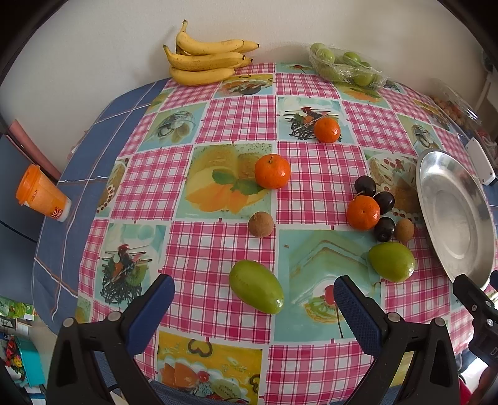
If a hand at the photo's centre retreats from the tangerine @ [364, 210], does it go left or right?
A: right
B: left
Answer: B
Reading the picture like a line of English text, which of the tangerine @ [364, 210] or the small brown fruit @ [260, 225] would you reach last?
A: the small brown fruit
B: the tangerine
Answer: B
